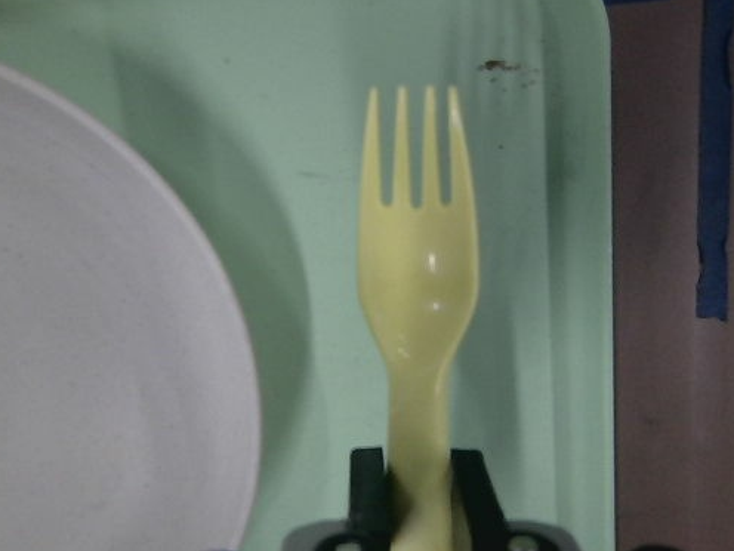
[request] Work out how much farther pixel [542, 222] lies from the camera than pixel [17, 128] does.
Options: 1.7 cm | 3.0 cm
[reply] 3.0 cm
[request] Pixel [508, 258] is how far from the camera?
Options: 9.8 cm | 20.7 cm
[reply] 20.7 cm
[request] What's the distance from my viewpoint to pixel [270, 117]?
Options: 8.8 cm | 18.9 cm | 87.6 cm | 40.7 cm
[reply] 18.9 cm
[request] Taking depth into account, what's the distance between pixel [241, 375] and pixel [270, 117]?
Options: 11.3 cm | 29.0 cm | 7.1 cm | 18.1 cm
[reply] 7.1 cm
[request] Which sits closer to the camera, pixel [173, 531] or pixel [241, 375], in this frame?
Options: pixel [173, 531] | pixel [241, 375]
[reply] pixel [241, 375]
